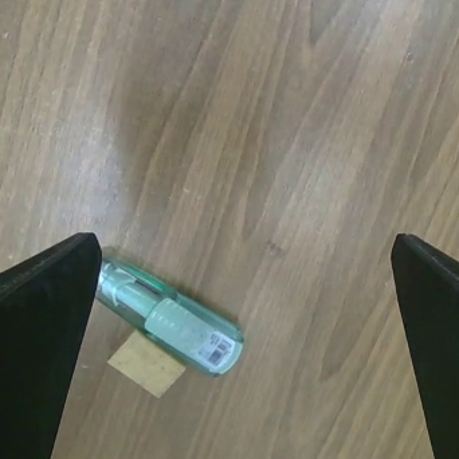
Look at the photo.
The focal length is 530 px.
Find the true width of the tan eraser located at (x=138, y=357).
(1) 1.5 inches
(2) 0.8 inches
2
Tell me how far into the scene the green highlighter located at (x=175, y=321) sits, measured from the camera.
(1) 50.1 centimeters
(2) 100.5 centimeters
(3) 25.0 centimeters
3
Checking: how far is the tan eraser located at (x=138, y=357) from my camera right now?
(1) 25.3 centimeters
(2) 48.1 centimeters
1
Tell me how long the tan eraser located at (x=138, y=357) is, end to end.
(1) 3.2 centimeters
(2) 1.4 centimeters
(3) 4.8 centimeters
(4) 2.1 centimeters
1
